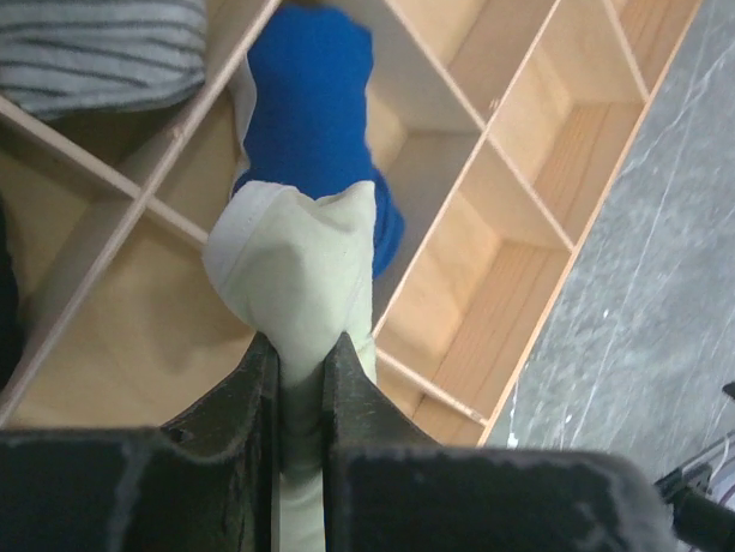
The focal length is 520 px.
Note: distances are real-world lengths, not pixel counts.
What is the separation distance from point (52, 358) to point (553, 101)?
0.318 m

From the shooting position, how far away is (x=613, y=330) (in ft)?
1.543

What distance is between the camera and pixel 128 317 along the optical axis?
0.639 feet

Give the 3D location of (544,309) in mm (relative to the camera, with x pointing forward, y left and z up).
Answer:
(298, -99, -19)

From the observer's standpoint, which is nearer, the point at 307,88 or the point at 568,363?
the point at 307,88

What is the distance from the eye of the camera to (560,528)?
31 millimetres

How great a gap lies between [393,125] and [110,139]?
0.135 m

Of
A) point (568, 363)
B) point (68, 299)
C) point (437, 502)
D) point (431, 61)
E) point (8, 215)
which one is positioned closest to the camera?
point (437, 502)

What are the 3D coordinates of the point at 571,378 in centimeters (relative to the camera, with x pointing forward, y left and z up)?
(43.9, -16.8, -8.5)

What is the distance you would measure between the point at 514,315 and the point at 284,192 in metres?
0.221

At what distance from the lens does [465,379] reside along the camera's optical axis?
1.003 feet

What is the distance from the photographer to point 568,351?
1.405 feet

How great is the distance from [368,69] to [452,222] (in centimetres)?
12.3

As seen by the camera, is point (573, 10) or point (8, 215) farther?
point (573, 10)

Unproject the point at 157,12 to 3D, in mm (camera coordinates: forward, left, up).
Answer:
(134, 56, 71)

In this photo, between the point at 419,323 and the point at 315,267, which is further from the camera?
the point at 419,323

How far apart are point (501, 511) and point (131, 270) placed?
7.45 inches

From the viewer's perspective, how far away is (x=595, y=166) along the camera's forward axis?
0.324m

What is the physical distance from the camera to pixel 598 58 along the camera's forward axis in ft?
1.020

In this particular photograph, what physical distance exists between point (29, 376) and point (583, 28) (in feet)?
1.030

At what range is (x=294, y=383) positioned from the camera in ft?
0.327

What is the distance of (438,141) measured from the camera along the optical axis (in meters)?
0.249

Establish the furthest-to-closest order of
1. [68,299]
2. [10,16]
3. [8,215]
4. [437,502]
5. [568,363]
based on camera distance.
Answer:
[568,363]
[8,215]
[68,299]
[10,16]
[437,502]
